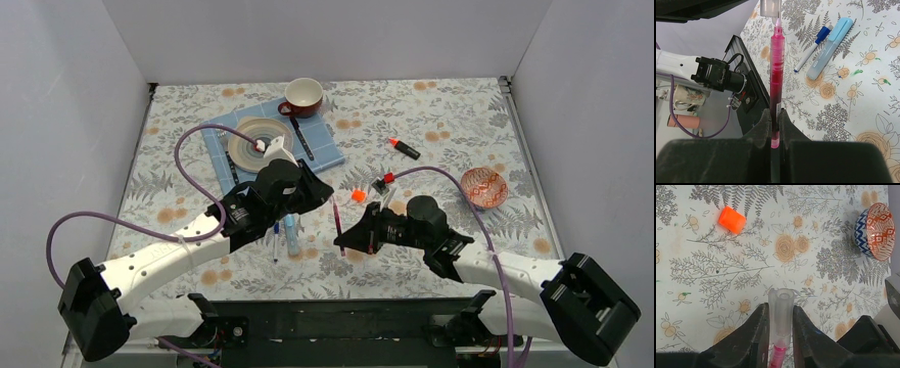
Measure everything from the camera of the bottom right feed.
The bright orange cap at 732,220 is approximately 35 millimetres in width.
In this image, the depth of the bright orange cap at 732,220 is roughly 324 millimetres.
